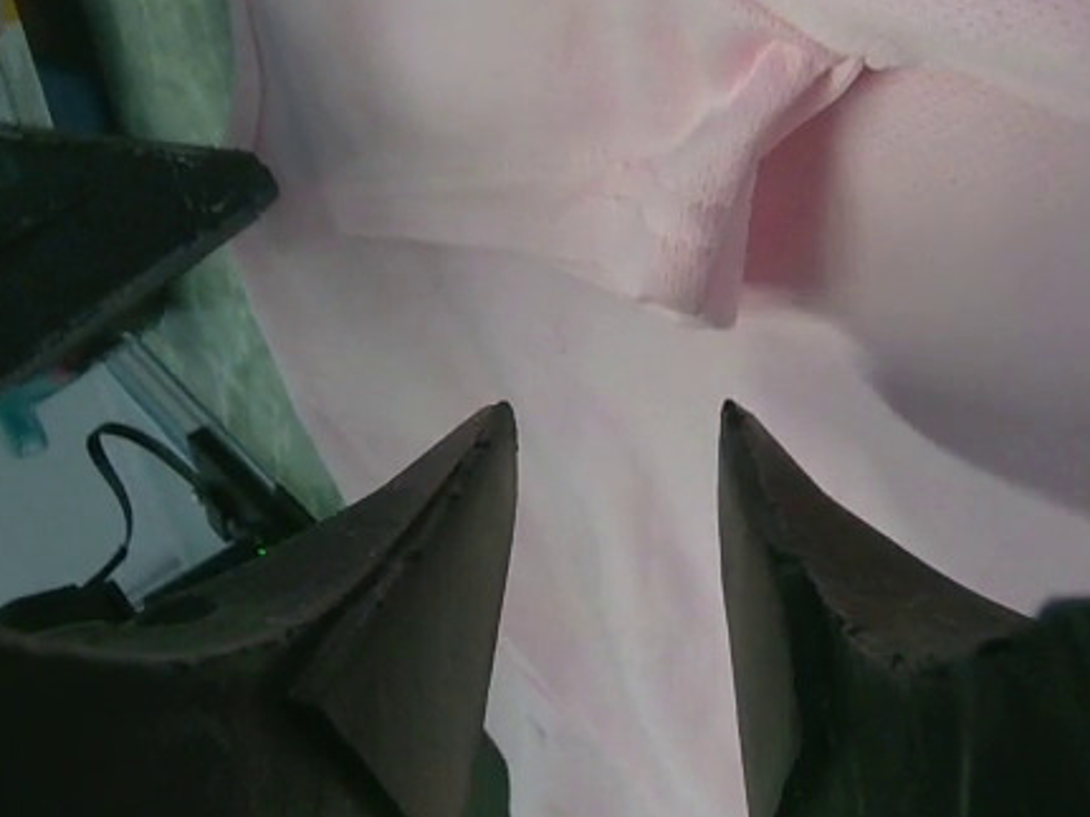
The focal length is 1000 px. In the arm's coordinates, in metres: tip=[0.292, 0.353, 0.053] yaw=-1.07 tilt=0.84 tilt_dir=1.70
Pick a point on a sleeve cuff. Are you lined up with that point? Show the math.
Sleeve cuff: at (694, 211)
Going straight down, the gripper lands at: (768, 337)
Error right in the image ~ -0.004 m
Error up in the image ~ 0.028 m
Image right, in the arm's axes = (cos(yaw), sin(yaw)) = (cos(-1.07), sin(-1.07)) = (0.480, -0.877)
Image up, in the arm's axes = (-sin(yaw), cos(yaw)) = (0.877, 0.480)
Move = error right * image right + error up * image up = -0.004 * (0.480, -0.877) + 0.028 * (0.877, 0.480) = (0.023, 0.017) m
Target = tip + move = (0.292, 0.353) + (0.023, 0.017) = (0.315, 0.370) m
Distance to move = sqrt(0.023**2 + 0.017**2) = 0.029 m
Lined up (within 0.02 m)? 0.029 >= 0.02, so no
